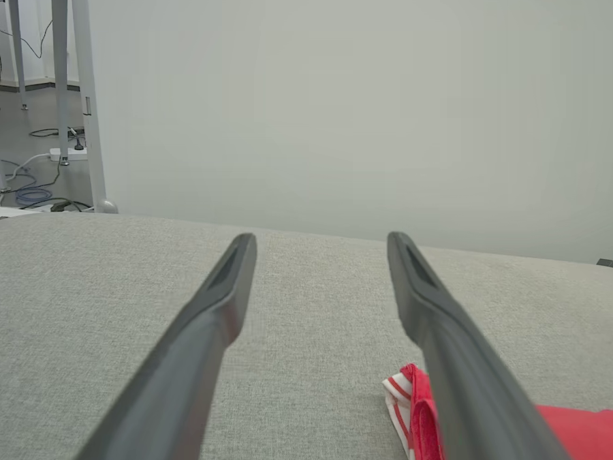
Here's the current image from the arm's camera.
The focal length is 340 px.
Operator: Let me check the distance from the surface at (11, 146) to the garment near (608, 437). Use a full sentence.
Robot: The surface at (11, 146) and the garment near (608, 437) sit about 83.2 inches from each other.
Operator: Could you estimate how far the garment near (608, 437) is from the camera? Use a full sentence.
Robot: The camera depth at the garment near (608, 437) is 9.1 inches.
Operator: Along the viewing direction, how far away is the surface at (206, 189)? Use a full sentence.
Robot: The surface at (206, 189) sits 27.4 inches from the camera.
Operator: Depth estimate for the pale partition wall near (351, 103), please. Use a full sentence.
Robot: The pale partition wall near (351, 103) lies at roughly 23.8 inches from the camera.
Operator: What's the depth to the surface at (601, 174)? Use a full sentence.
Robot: The distance from the camera to the surface at (601, 174) is 26.1 inches.
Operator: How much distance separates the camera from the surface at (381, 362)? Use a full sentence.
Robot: The surface at (381, 362) appears at a camera distance of 11.3 inches.
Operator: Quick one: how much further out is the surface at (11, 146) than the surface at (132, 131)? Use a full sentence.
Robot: The distance from the camera to the surface at (11, 146) exceeds that to the surface at (132, 131) by 34.0 inches.
